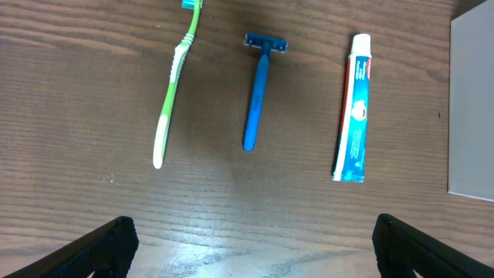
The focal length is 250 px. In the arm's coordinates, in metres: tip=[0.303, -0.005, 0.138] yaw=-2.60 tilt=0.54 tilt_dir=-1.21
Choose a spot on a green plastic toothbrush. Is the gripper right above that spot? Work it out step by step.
Green plastic toothbrush: at (164, 128)
Going straight down, the gripper lands at: (231, 186)
Gap right in the image ≈ -0.062 m
Gap up in the image ≈ 0.054 m
Image right, in the arm's axes = (cos(yaw), sin(yaw)) = (cos(-2.60), sin(-2.60)) = (-0.857, -0.516)
Image up, in the arm's axes = (-sin(yaw), cos(yaw)) = (0.516, -0.857)
Move = gap right * image right + gap up * image up = -0.062 * (-0.857, -0.516) + 0.054 * (0.516, -0.857) = (0.081, -0.014) m
Goal = tip + move = (0.303, -0.005) + (0.081, -0.014) = (0.384, -0.019) m
Length of the move = sqrt(0.081^2 + (-0.014)^2) = 0.082 m
Lined up (within 0.02 m)? 0.082 >= 0.02, so no
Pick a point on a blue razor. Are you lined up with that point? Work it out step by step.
Blue razor: at (261, 42)
Going straight down, the gripper lands at: (231, 186)
Gap right in the image ≈ 0.027 m
Gap up in the image ≈ 0.139 m
Image right, in the arm's axes = (cos(yaw), sin(yaw)) = (cos(-2.60), sin(-2.60)) = (-0.857, -0.516)
Image up, in the arm's axes = (-sin(yaw), cos(yaw)) = (0.516, -0.857)
Move = gap right * image right + gap up * image up = 0.027 * (-0.857, -0.516) + 0.139 * (0.516, -0.857) = (0.049, -0.133) m
Goal = tip + move = (0.303, -0.005) + (0.049, -0.133) = (0.352, -0.138) m
Length of the move = sqrt(0.049^2 + (-0.133)^2) = 0.142 m
Lined up (within 0.02 m)? 0.142 >= 0.02, so no
